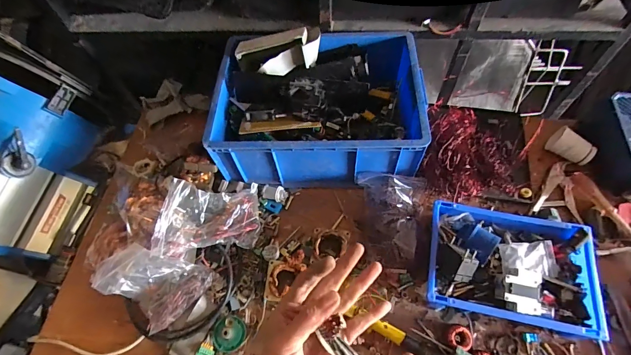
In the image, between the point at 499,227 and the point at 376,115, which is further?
the point at 376,115

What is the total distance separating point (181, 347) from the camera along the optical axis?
2.218 ft

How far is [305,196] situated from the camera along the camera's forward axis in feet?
2.72

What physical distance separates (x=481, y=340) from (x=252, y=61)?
802 mm

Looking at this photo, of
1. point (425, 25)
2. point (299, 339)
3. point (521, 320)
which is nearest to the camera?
point (299, 339)

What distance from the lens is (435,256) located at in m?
0.67

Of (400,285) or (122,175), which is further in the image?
(122,175)

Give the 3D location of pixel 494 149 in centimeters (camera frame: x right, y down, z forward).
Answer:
(42.0, -6.6, 77.3)

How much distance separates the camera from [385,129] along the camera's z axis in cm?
81.6

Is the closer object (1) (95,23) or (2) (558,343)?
(2) (558,343)

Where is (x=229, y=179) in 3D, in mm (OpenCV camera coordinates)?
(-216, 4, 830)

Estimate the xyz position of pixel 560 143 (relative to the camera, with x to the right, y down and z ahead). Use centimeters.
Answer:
(60.9, -8.5, 81.7)

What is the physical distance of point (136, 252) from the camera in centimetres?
63.9

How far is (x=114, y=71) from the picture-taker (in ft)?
3.71

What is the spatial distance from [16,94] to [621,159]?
4.852 feet

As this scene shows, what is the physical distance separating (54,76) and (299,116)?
0.66 meters

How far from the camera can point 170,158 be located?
2.925 ft

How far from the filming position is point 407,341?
0.63m

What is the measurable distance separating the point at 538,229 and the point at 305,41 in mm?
660

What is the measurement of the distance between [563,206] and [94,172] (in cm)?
134.1

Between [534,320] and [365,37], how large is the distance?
0.71 meters

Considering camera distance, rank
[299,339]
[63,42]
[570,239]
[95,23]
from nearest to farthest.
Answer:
[299,339]
[570,239]
[95,23]
[63,42]

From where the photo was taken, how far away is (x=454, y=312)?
692mm
